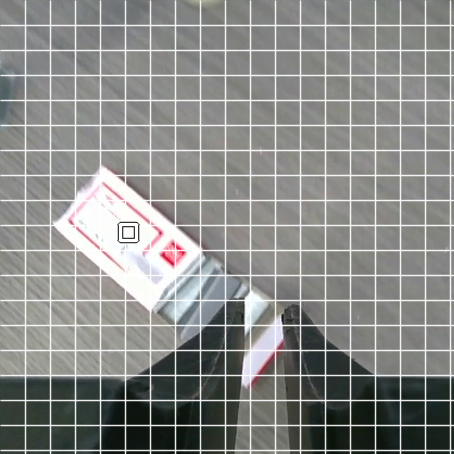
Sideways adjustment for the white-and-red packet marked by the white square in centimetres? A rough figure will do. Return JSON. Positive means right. {"right_cm": -7}
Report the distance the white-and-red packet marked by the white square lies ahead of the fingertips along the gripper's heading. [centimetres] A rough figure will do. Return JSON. {"estimate_cm": 6}
